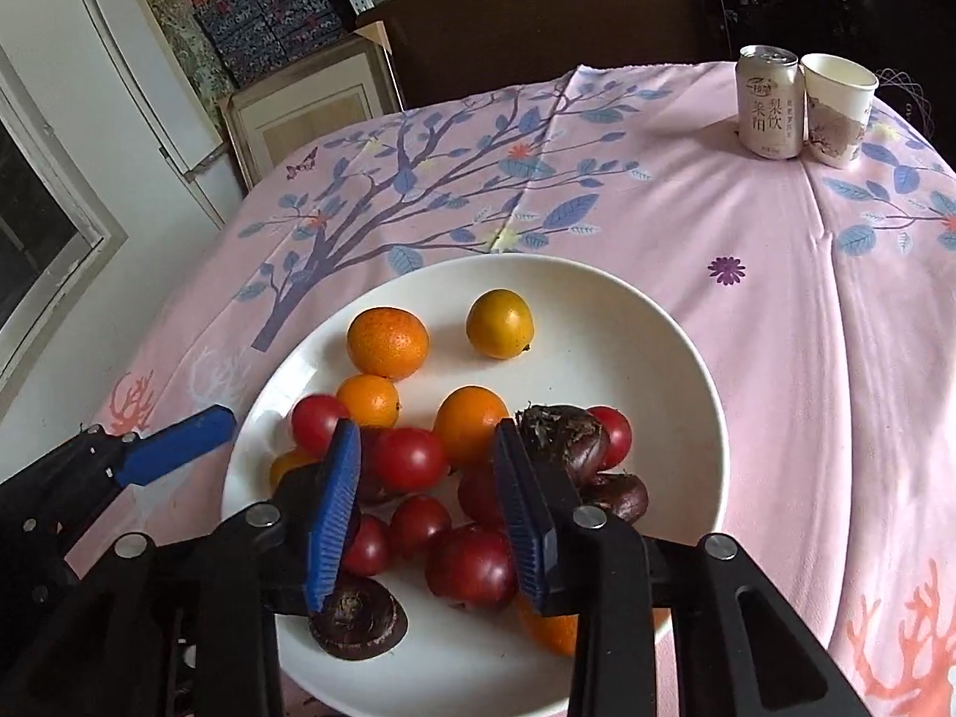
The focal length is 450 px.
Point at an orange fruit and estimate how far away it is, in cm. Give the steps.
Pixel: (385, 339)
Endpoints: (348, 331), (427, 353)
Size in the image = √((427 - 348)² + (353 - 331)²) = 82 px
Physical size ≈ 4.6 cm
Depth = focal length × physical size / size in the image = 450 × 4.6 / 82 = 25.2 cm
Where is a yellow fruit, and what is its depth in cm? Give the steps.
Pixel: (499, 325)
Endpoints: (490, 291), (507, 358)
Size in the image = √((507 - 490)² + (358 - 291)²) = 69 px
Physical size ≈ 3.7 cm
Depth = focal length × physical size / size in the image = 450 × 3.7 / 69 = 24.1 cm
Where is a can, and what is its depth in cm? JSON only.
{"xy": [772, 91], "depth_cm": 24.6}
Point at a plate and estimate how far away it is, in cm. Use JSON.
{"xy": [462, 672], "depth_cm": 14.6}
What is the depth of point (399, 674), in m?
0.15
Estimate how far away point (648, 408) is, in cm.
19.6
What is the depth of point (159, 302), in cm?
124.3
